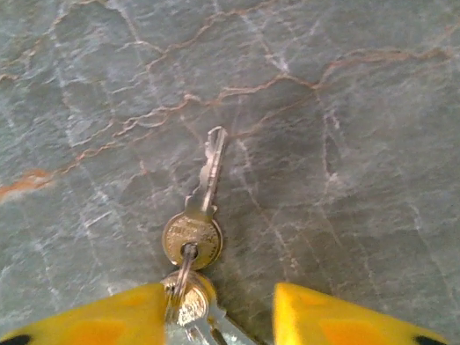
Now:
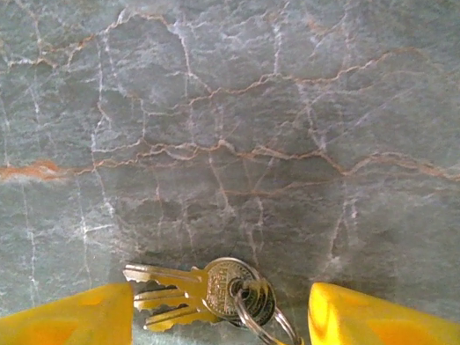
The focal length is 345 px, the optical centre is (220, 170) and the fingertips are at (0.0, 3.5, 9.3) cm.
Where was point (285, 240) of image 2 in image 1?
[278, 172]
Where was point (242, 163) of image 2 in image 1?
[213, 110]
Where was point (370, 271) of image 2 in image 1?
[372, 177]
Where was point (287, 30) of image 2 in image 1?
out of view
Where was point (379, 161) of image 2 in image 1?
[344, 64]
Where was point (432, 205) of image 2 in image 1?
[412, 90]
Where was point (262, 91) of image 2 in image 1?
[211, 35]
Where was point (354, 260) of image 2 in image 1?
[352, 171]
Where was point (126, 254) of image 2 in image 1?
[131, 237]
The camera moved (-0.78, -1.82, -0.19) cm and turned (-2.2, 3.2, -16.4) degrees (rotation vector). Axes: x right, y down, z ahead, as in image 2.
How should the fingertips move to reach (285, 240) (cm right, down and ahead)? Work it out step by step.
Match in image 1: (278, 172)
Lens distortion: small
Without the rotation = (278, 172) rotated by (2.2, -3.2, 16.4) degrees = (258, 172)
Parallax in y = 172 − 240 = -68 px
Pixels from centre = 172 − 170 = 2 px
Depth = (focal length × move down − pixels from centre × move ahead) / parallax = (345 × (-1.82) − 2 × (-0.19)) / (-68) = (-627.9 − (-0.38)) / (-68) = -627.52 / (-68) = 9.2 cm
Right of the camera = (x − centre x) × depth / focal length = (285 − 220) × 9.2 / 345 = 1.7 cm
Down from the camera = (y − centre y) × depth / focal length = (240 − 170) × 9.2 / 345 = 1.9 cm
Offset = (right, down, depth) − fingertips = (1.7, 1.9, 9.2) − (0.0, 3.5, 9.3) = (1.7, -1.6, -0.1) cm
Would the fingertips close on that exact spot? maybe
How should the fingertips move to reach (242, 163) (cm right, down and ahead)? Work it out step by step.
Match in image 1: (213, 110)
Lens distortion: small
Without the rotation = (213, 110) rotated by (2.2, -3.2, 16.4) degrees = (213, 94)
Parallax in y = 94 − 163 = -69 px
Pixels from centre = 94 − 170 = -76 px
Depth = (focal length × move down − pixels from centre × move ahead) / parallax = (345 × (-1.82) − (-76) × (-0.19)) / (-69) = (-627.9 − 14.44) / (-69) = -642.34 / (-69) = 9.3 cm
Right of the camera = (x − centre x) × depth / focal length = (242 − 220) × 9.3 / 345 = 0.6 cm
Down from the camera = (y − centre y) × depth / focal length = (163 − 170) × 9.3 / 345 = -0.2 cm
Offset = (right, down, depth) − fingertips = (0.6, -0.2, 9.3) − (0.0, 3.5, 9.3) = (0.6, -3.7, 0.0) cm
Would the fingertips close on that exact spot? no
